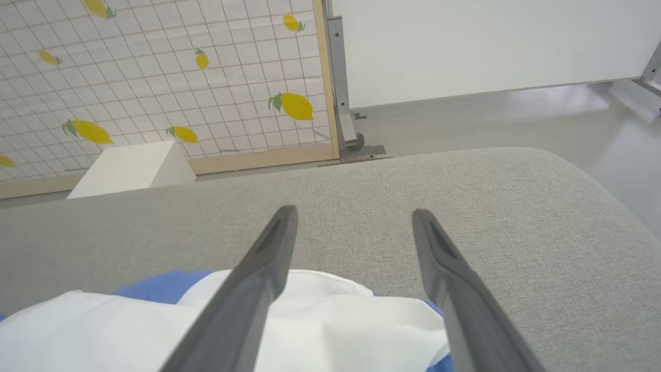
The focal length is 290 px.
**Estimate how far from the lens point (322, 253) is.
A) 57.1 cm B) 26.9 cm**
B

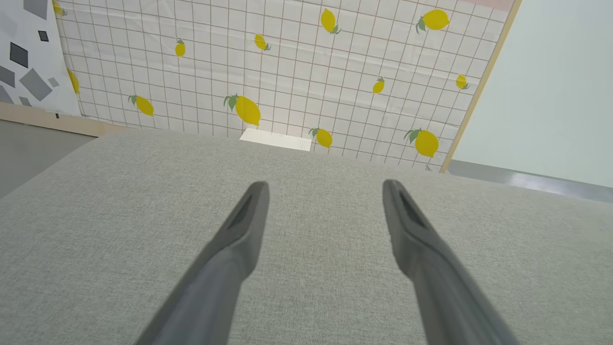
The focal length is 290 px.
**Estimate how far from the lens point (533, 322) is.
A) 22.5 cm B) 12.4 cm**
A

